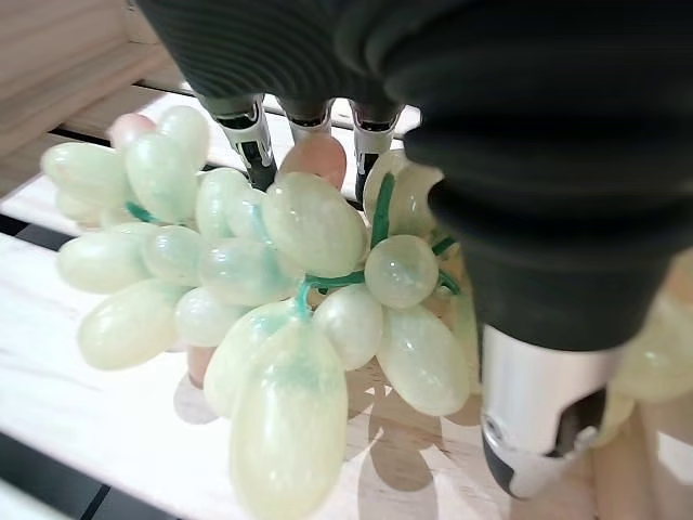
Query: What is the distance between the point at 636,462 and the point at 329,443, measured point to point? Use m. Number only.
Result: 0.081
Query: For my depth test, please say which of the point at 200,62 and the point at 267,157 is the farther object.
Result: point at 267,157
Query: In this image, is the point at 76,105 over 0.4 m away from the camera? (yes/no)
Result: No.
Query: distance camera the point at 642,216
Use m. Number only.
Result: 0.045
Query: Is the point at 329,443 at less than 0.04 m from the camera? (yes/no)
Result: No.
Query: How far is the point at 636,462 from where the picture was taken? Use m. Number only.
Result: 0.089
Query: What depth would a depth sensor at the camera report for the point at 485,415? Use m. Number only.
Result: 0.072
Query: If you stretched a string from the point at 485,415 straight to the point at 200,62, how long would it be? Use m. Number only.
Result: 0.097
